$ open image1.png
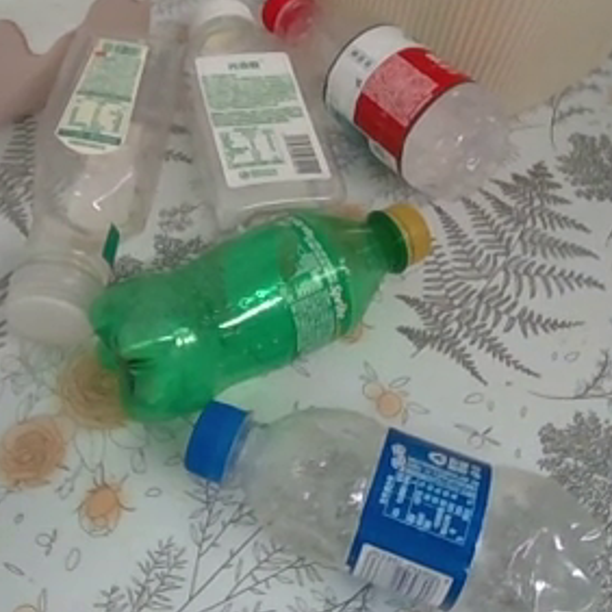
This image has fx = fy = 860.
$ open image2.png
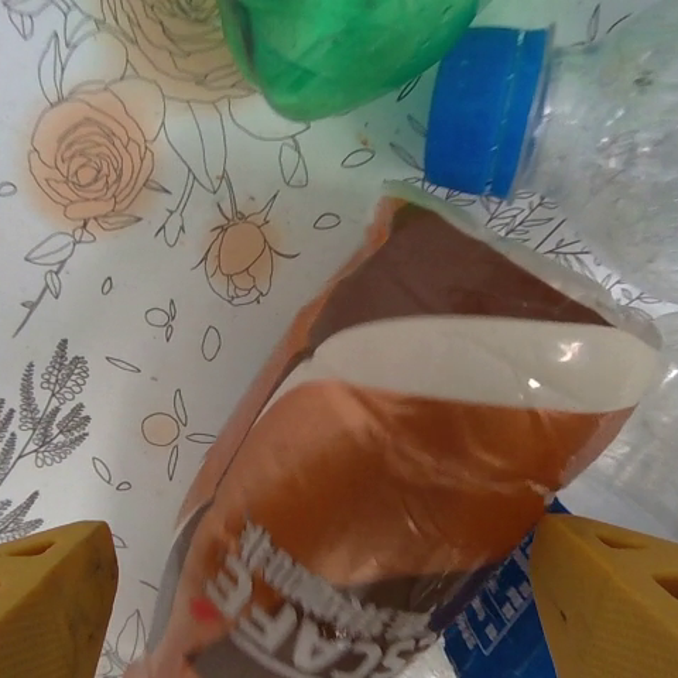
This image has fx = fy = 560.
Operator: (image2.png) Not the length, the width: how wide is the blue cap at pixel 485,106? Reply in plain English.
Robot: Something like 1.9 centimeters.
